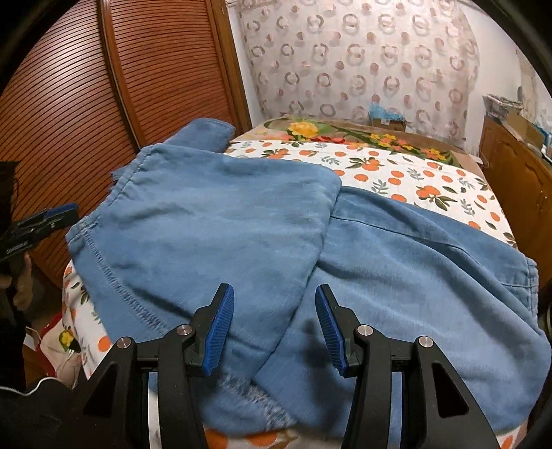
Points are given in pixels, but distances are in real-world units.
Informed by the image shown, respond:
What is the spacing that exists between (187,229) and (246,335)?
0.366 feet

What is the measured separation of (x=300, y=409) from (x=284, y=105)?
232.4 centimetres

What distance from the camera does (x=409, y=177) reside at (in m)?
0.240

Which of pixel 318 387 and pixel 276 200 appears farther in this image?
pixel 276 200

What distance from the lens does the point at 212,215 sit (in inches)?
7.56

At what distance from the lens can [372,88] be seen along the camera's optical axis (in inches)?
57.03

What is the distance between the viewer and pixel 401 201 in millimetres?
200

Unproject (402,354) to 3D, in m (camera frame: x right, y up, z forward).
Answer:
(0.051, -0.046, 0.064)

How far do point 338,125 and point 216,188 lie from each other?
1.202 m

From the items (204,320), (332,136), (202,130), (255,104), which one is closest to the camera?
(204,320)

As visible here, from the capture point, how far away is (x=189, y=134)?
38.0 cm

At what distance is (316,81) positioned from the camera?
1635mm

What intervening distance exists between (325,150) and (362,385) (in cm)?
33.3

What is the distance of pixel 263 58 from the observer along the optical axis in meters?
1.642

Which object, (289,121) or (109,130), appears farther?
(289,121)

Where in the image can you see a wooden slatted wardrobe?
(103,103)

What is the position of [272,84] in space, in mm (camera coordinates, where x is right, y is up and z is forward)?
(12, 1512, 1830)

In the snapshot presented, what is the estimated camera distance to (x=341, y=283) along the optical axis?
0.489ft
